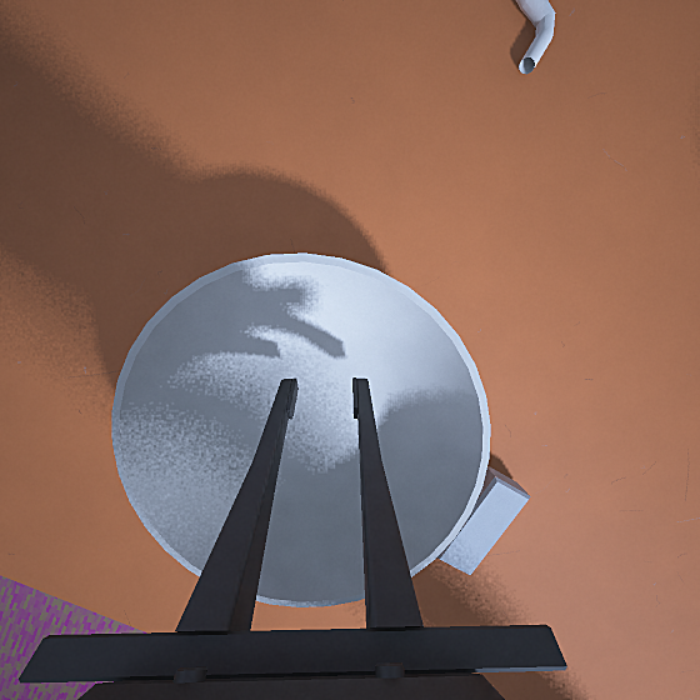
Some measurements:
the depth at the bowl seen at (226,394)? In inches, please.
The depth is 5.0 in.

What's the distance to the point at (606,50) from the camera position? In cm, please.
It's about 11.0 cm away.

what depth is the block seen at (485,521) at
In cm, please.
It's roughly 12.9 cm from the lens.

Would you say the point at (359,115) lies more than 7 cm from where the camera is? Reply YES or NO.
YES

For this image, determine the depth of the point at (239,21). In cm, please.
That's 10.8 cm.

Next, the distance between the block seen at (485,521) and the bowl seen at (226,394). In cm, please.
I get 14.7 cm.

